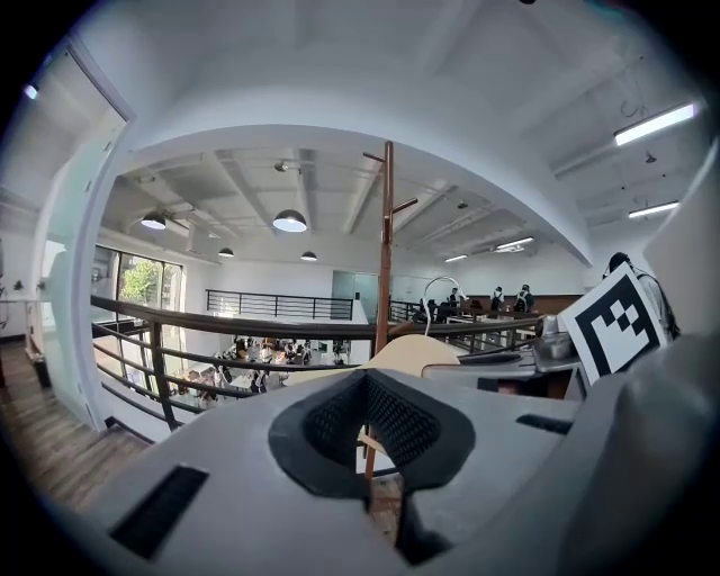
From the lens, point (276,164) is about 2.03 m away.
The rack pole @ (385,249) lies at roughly 0.53 m from the camera.
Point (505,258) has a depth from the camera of 5.08 m.
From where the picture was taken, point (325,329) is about 0.83 m away.
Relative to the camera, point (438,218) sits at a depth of 4.91 m.
